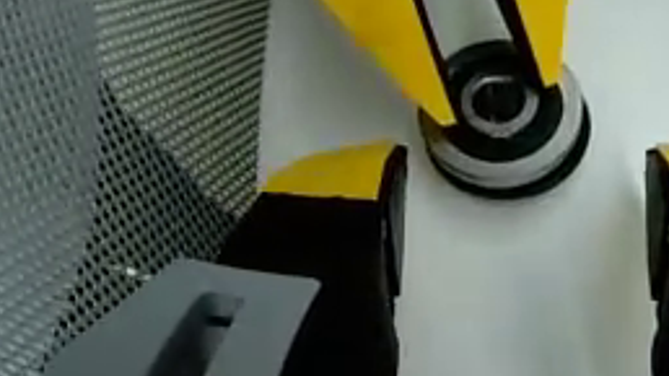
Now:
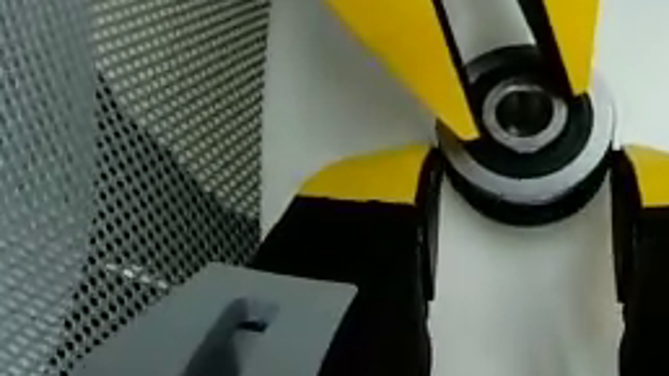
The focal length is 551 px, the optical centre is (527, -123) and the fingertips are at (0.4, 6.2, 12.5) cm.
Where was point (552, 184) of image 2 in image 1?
[525, 167]
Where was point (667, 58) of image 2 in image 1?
[637, 53]
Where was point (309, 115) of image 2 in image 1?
[305, 107]
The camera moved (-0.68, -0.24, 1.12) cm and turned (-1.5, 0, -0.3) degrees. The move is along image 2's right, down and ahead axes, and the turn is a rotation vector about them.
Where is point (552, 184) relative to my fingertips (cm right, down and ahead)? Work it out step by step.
Match in image 1: (525, 167)
Lens distortion: too large to triangulate
Depth ≈ 10.5 cm
Right of the camera ≈ 0.6 cm
Down from the camera ≈ 6.6 cm
From the fingertips = (right, down, depth) − fingertips = (0.6, 6.6, 10.5) − (0.4, 6.2, 12.5) = (0.2, 0.4, -2.0) cm
If I closed now, would that point be between the fingertips? yes
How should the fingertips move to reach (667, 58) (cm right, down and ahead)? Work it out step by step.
Match in image 1: (637, 53)
Lens distortion: too large to triangulate
Depth ≈ 14.8 cm
Right of the camera ≈ 4.0 cm
Down from the camera ≈ 5.2 cm
From the fingertips = (right, down, depth) − fingertips = (4.0, 5.2, 14.8) − (0.4, 6.2, 12.5) = (3.6, -1.0, 2.3) cm
If I closed now, would that point be between the fingertips? no
